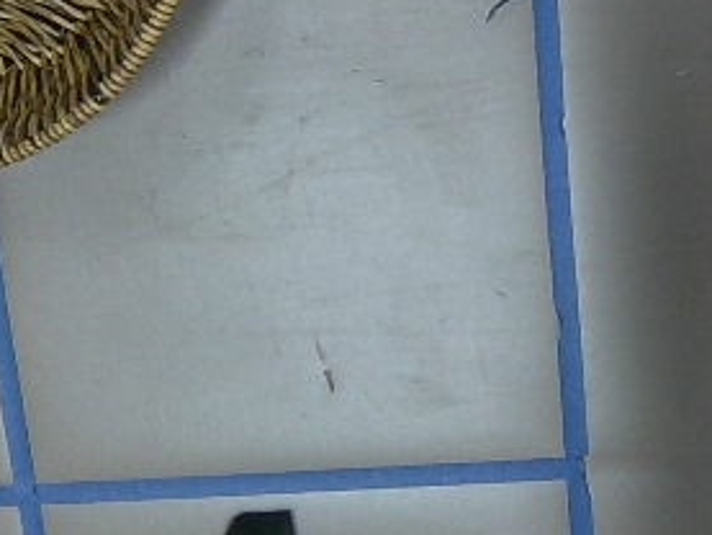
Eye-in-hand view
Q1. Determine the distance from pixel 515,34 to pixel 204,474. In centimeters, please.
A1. 23.1 cm

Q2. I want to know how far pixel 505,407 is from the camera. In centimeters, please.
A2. 50.1 cm

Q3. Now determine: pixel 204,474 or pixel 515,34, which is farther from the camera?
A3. pixel 204,474

